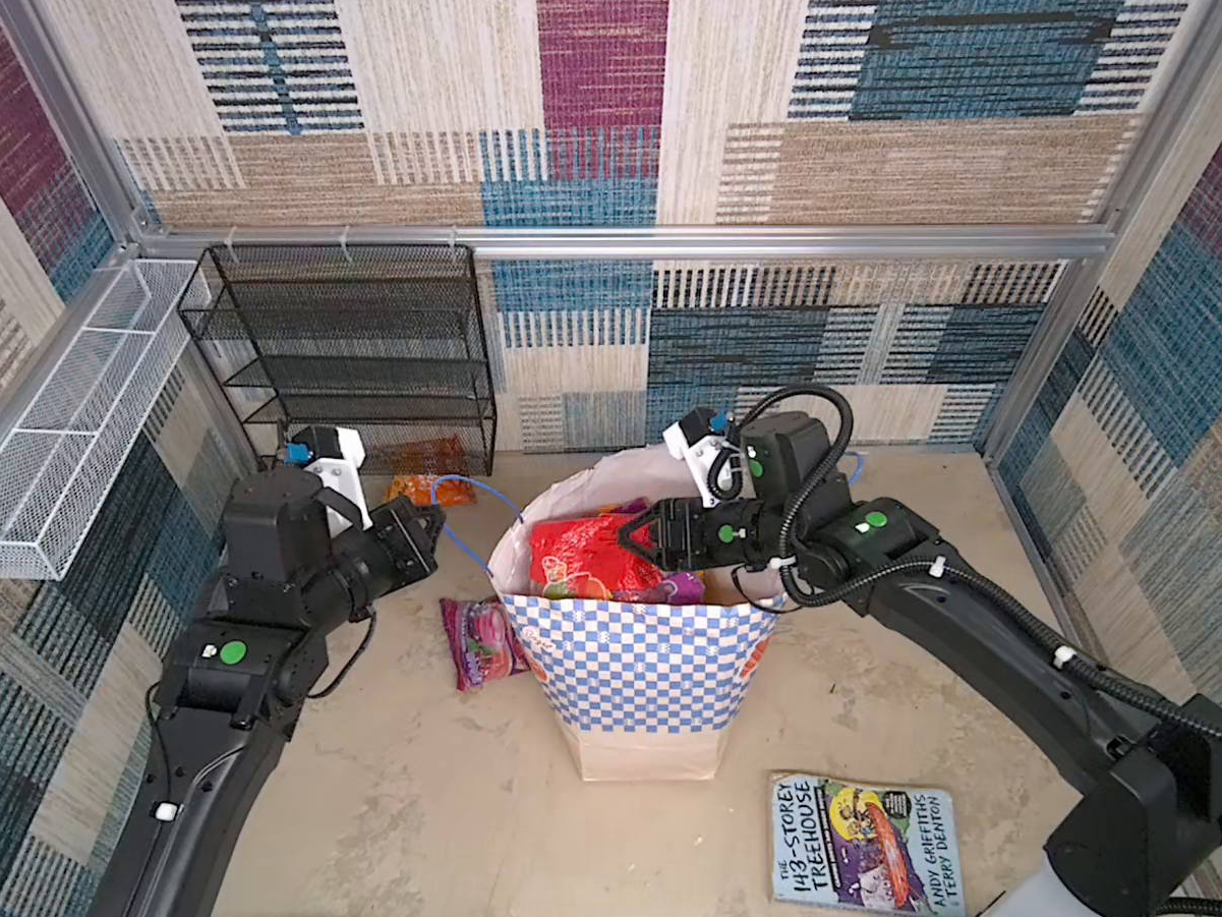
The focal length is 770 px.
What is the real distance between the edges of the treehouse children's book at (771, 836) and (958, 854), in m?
0.20
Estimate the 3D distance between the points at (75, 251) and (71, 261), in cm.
1.3
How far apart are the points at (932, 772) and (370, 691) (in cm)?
68.9
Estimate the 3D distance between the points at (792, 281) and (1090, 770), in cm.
77.0
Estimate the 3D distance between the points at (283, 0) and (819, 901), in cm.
106.6
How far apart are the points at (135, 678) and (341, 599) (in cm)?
55.0
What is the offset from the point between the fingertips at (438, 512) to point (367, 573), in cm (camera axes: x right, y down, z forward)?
-3.0, 5.0, -12.0
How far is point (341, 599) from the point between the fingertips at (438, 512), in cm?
16.5
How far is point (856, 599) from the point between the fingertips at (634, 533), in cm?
26.0
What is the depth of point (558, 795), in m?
0.90
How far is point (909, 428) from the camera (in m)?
1.27
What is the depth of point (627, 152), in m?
0.91
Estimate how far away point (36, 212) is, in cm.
80.0
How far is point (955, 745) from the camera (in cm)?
93.6
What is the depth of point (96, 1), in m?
0.77
